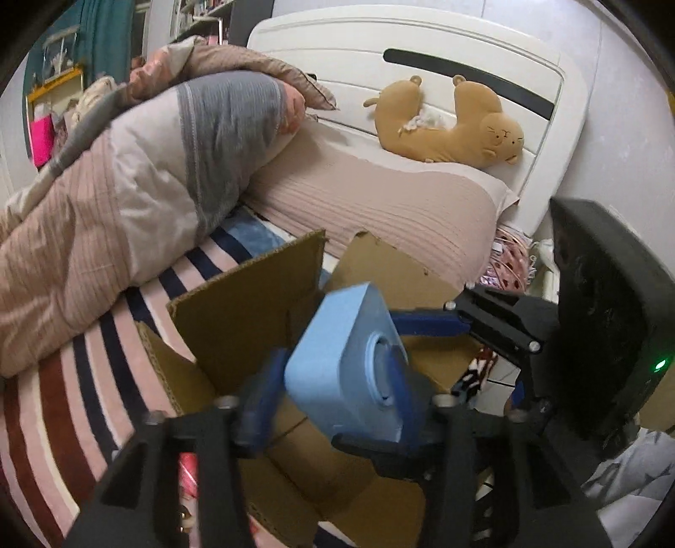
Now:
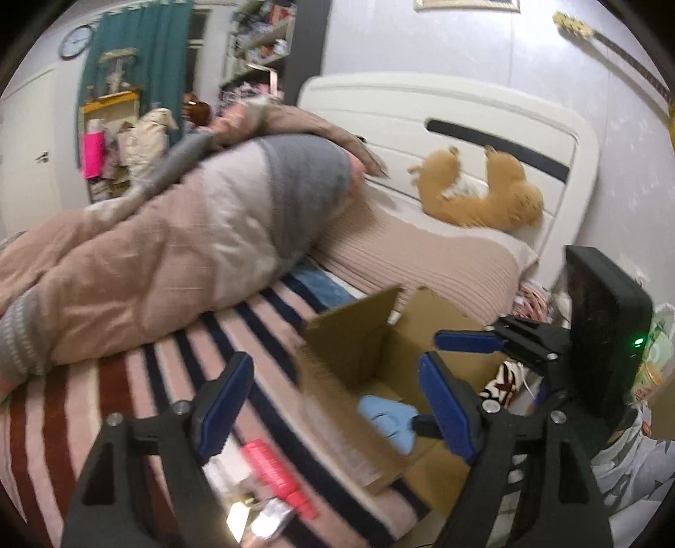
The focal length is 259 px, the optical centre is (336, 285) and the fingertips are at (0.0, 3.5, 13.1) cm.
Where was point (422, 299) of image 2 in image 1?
[361, 249]
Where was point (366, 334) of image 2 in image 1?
[291, 302]
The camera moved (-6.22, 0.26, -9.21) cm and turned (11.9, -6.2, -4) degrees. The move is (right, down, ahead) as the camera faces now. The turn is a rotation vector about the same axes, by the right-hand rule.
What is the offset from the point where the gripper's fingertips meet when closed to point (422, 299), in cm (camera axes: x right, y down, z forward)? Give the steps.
Match in image 1: (361, 249)
Lens distortion: too large to triangulate
Depth ≈ 32.2 cm
Right of the camera ≈ 11.1 cm
Down from the camera ≈ 1.9 cm
From the fingertips = (right, down, depth) - fingertips = (11.1, 1.9, 32.2) - (0.0, 3.5, 13.1) = (11.1, -1.6, 19.1) cm
Would closing now pinch that exact spot? no
